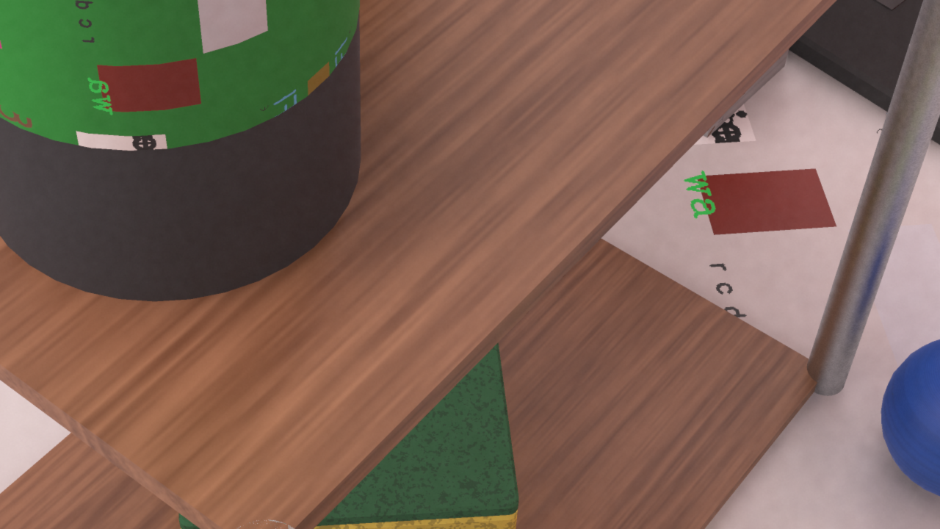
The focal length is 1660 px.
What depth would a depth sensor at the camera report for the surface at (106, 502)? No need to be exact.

approx. 56 cm

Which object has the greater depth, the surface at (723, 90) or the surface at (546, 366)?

the surface at (546, 366)

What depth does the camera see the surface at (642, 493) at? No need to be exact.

approx. 57 cm

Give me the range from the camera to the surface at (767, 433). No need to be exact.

approx. 59 cm

